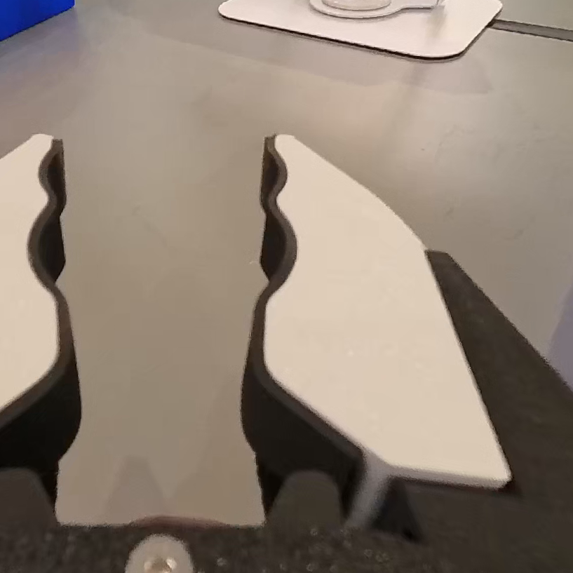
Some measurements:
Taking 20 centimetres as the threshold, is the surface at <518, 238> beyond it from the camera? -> Yes.
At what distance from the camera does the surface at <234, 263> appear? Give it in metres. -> It's roughly 0.272 metres from the lens.
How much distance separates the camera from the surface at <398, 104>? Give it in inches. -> It's roughly 15.5 inches from the lens.
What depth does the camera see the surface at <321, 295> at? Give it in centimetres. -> Around 8.8 centimetres.
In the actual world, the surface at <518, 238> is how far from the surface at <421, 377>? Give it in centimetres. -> It comes to 24.2 centimetres.
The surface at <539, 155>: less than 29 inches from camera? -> Yes.
